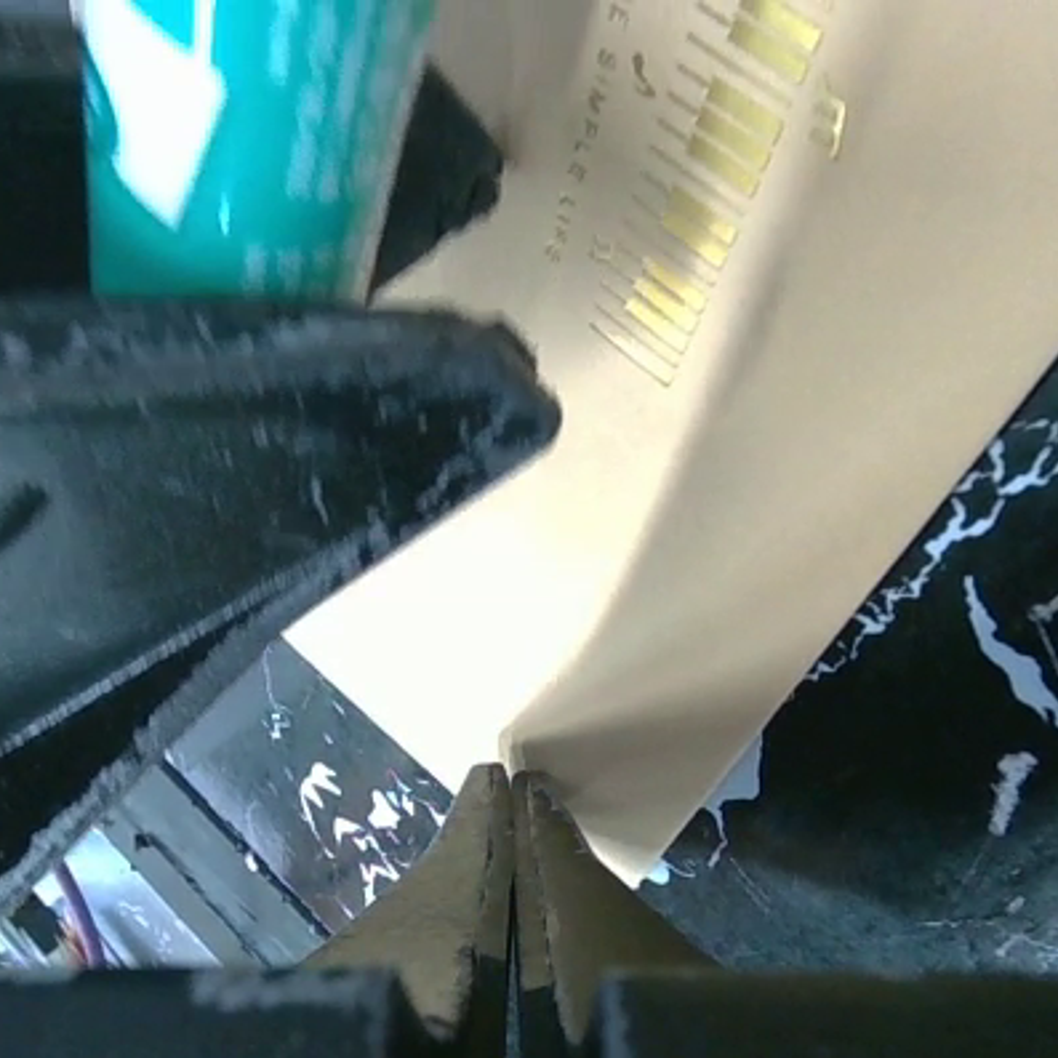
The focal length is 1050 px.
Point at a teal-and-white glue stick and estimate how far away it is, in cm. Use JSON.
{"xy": [243, 121], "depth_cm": 5.6}
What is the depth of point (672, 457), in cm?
9.7
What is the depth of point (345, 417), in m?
0.070
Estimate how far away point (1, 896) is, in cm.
9.2
